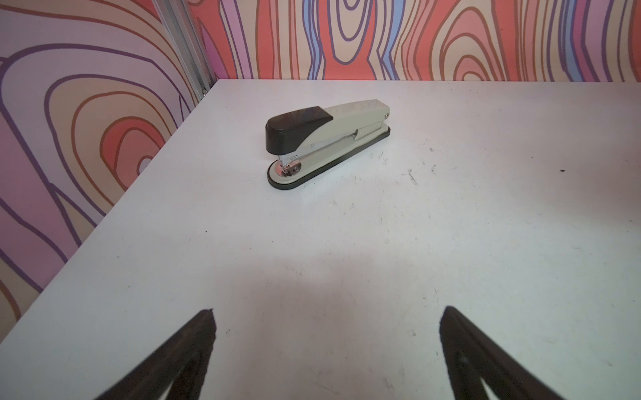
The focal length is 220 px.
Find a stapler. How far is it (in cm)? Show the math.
Pixel: (314, 136)
Endpoints: (319, 107), (333, 165)
Span in the image = √((333 - 319)² + (165 - 107)²) = 60 px
True span ≈ 5.9 cm
Depth = focal length · true span / span in the image = 220 · 5.9 / 60 = 21.6 cm
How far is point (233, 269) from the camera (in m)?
0.184
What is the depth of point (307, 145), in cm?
21.7
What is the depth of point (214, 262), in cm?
18.9
